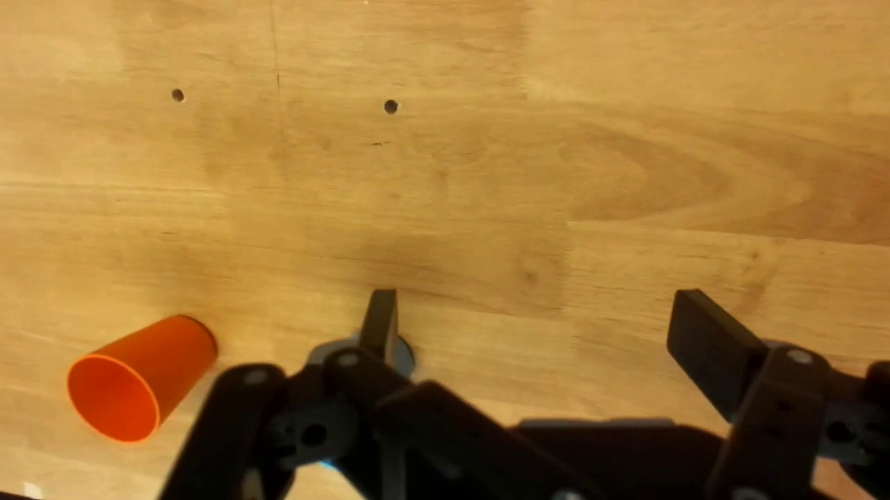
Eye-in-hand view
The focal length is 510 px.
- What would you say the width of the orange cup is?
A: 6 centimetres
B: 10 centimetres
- A: 6 centimetres
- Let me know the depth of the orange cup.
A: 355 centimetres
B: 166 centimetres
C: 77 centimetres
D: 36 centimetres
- D: 36 centimetres
